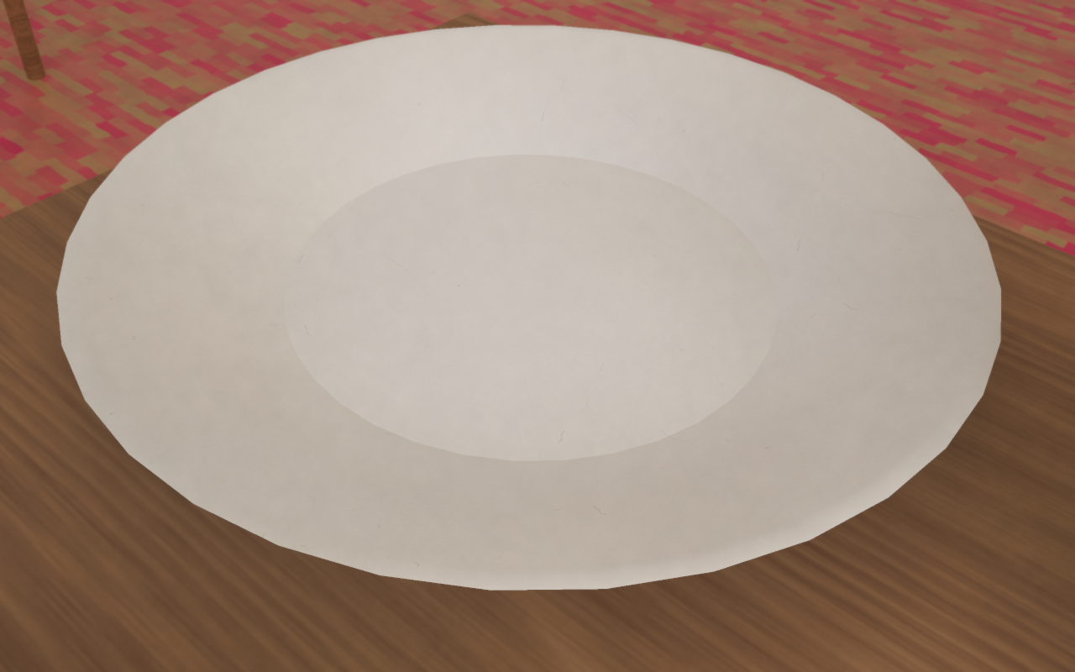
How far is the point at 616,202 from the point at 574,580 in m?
0.125

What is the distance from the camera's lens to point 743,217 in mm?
254

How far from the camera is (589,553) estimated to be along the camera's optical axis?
0.162 meters

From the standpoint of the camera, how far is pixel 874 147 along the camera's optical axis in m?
0.252

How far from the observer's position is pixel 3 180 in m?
1.473

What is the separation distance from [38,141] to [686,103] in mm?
1498

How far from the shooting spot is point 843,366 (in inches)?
8.09

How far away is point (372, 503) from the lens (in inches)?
6.81

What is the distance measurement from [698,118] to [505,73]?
0.053 meters

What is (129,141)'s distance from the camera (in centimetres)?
155.7

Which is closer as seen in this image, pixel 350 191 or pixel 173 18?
pixel 350 191

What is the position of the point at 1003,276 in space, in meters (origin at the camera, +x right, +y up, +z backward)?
(0.106, 0.014, -0.246)

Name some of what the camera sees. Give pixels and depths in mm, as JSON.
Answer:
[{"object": "plate", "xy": [529, 307], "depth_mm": 228}]

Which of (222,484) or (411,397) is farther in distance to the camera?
(411,397)

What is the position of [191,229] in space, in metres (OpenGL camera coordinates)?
(-0.074, 0.023, -0.232)

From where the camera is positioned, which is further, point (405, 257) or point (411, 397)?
point (405, 257)

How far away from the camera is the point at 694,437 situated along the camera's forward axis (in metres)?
0.198

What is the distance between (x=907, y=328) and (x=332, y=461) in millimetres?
111
